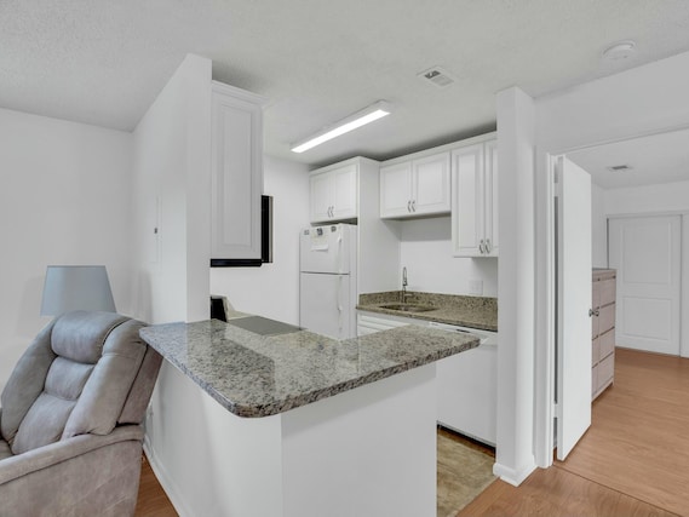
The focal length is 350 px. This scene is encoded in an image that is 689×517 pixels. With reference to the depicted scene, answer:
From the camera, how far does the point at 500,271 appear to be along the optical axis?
2.26m

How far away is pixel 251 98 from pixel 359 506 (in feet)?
6.87

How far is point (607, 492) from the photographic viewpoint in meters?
2.09

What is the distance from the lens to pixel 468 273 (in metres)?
3.31

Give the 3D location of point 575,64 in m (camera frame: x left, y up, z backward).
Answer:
(-1.27, 1.07, -1.90)

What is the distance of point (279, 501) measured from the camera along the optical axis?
0.99 metres

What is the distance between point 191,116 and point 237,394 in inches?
60.3

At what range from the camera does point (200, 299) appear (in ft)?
6.08

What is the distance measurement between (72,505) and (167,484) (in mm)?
656

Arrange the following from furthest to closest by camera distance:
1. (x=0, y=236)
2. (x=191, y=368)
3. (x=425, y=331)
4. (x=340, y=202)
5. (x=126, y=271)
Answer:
(x=340, y=202)
(x=126, y=271)
(x=0, y=236)
(x=425, y=331)
(x=191, y=368)

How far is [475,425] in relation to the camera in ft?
8.49

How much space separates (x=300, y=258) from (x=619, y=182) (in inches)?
182

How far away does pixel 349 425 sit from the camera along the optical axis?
1116 mm

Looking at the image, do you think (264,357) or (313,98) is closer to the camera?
(264,357)

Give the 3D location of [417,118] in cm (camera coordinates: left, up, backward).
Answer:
(-56, 109, -268)

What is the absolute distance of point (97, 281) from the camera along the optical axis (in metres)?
2.56

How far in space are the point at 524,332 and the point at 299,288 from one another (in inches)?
95.5

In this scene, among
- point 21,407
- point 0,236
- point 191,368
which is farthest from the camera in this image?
point 0,236

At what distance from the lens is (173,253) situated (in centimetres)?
197

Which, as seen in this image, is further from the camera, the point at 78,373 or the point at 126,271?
the point at 126,271

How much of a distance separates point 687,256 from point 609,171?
176 centimetres

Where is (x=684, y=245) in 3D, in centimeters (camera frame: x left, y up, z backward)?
(-470, 18, -475)

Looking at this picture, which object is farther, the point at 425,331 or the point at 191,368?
the point at 425,331
